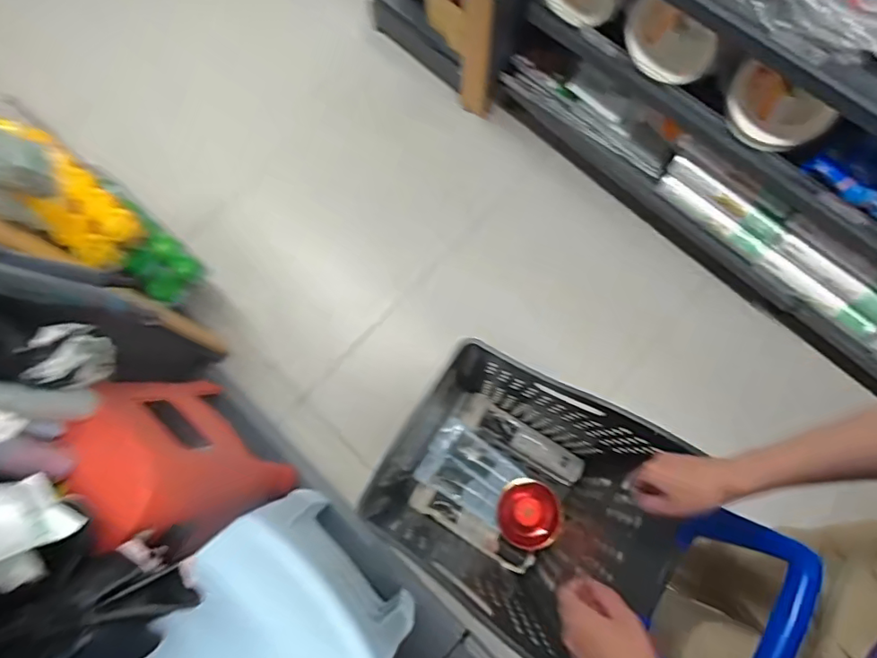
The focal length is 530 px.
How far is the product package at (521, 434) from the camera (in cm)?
130.7
